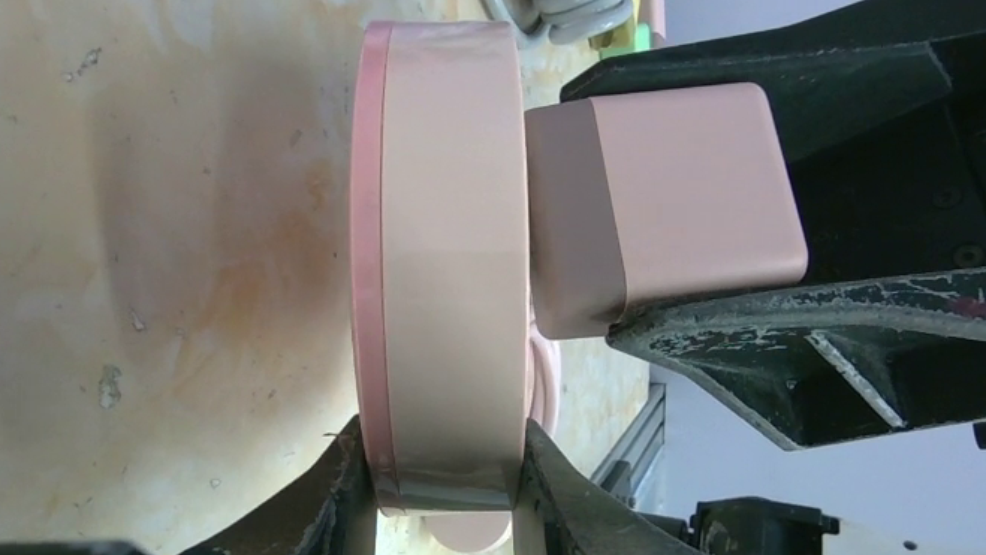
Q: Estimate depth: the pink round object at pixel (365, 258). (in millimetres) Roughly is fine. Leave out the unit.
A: 99
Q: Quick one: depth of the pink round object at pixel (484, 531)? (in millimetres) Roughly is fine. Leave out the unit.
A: 270
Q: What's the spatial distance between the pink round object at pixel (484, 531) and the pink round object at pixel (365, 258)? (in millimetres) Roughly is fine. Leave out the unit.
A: 196
